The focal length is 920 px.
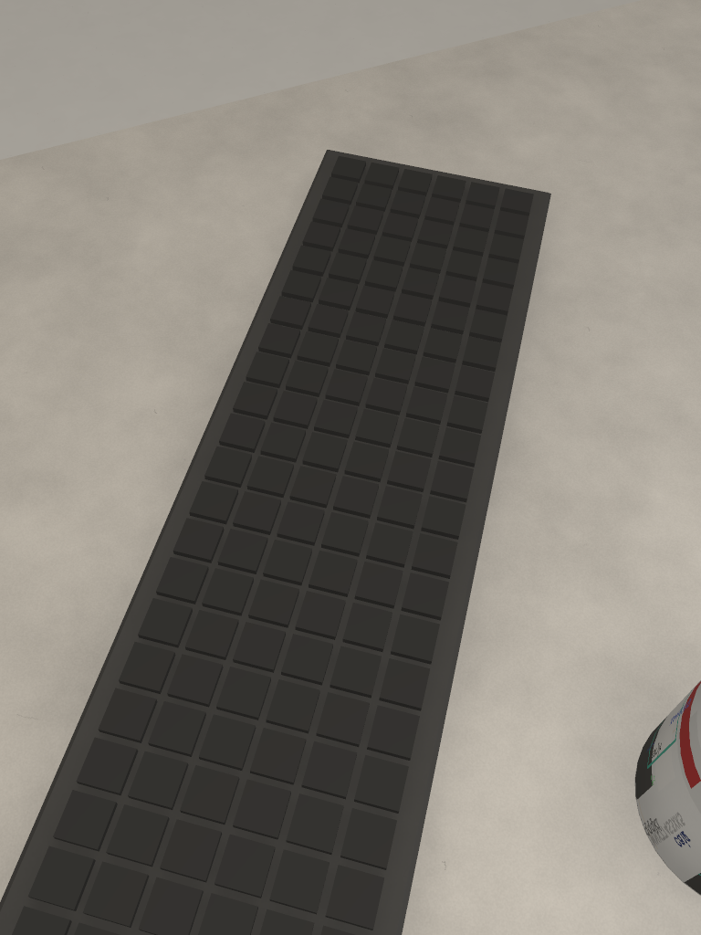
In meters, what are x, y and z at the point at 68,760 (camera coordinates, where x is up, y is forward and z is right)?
(-0.104, 0.328, -0.100)

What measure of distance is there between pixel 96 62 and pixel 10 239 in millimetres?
1430

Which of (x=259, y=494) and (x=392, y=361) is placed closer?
(x=259, y=494)

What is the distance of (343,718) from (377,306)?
0.683 feet

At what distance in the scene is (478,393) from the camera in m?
0.427

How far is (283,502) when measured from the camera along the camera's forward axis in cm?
39.2

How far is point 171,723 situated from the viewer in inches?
13.15

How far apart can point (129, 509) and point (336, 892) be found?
0.182 meters

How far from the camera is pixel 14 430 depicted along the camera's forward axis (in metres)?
0.425

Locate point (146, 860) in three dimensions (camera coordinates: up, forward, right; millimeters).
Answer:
(-131, 308, -68)

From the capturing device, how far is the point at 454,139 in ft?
1.837

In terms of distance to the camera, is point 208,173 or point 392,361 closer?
point 392,361

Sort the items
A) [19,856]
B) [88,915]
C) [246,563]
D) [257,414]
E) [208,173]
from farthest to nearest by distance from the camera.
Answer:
[208,173], [257,414], [246,563], [19,856], [88,915]

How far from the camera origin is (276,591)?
36.5 cm

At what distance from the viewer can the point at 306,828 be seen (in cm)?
31.5

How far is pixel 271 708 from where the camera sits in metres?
0.339

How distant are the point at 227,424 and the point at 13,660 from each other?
0.433 ft

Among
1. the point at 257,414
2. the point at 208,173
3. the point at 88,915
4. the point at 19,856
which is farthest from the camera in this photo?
the point at 208,173

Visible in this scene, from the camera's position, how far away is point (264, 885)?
305 millimetres

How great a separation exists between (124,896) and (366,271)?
30.6cm

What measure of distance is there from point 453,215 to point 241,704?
28.7 centimetres

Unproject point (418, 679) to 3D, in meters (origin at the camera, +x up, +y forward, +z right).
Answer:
(-0.080, 0.347, 0.026)

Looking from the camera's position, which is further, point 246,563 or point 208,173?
point 208,173
